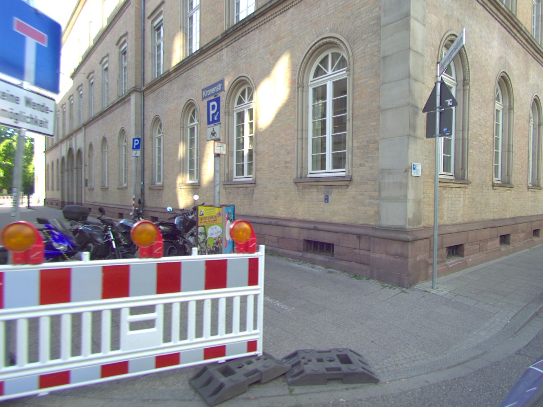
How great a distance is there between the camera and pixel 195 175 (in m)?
11.8

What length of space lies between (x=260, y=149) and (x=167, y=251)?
368 cm

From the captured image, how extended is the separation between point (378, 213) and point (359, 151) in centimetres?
118

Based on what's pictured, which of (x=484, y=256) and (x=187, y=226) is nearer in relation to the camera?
(x=187, y=226)

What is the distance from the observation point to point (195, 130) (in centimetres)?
1171

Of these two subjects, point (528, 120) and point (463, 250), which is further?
point (528, 120)

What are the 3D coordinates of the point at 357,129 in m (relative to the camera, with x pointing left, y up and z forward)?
(-1.63, 1.36, 6.38)

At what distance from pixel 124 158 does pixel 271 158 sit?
1146 centimetres

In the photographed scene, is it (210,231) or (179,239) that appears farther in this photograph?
(179,239)

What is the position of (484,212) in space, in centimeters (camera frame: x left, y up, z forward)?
(-495, -21, 784)

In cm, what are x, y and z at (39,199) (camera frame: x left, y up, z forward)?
(3049, 50, 4409)

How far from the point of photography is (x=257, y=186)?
28.6ft

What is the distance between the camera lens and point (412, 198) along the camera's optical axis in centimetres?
559

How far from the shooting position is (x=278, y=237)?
8033 millimetres

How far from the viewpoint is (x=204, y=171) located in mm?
10854

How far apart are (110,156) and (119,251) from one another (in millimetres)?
13976

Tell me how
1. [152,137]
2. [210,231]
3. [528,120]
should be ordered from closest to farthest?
[210,231]
[528,120]
[152,137]

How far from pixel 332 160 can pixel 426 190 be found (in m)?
2.28

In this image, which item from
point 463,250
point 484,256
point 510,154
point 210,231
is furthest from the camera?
point 510,154

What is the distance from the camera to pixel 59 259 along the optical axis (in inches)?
180

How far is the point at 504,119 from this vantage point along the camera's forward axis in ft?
30.2

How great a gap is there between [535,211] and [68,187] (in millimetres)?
30176

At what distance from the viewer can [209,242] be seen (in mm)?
5593
